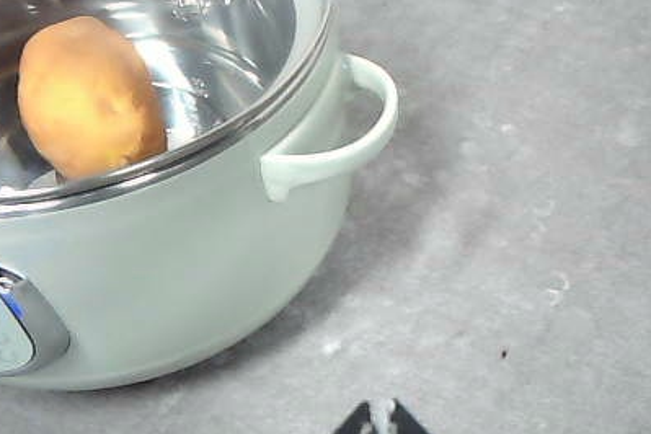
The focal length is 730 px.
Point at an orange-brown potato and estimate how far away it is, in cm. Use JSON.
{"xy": [90, 108], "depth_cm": 32.6}
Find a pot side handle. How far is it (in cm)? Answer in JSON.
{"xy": [286, 173], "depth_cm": 28.0}
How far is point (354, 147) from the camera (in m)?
0.279
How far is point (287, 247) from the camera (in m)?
0.322
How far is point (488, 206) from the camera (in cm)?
42.5
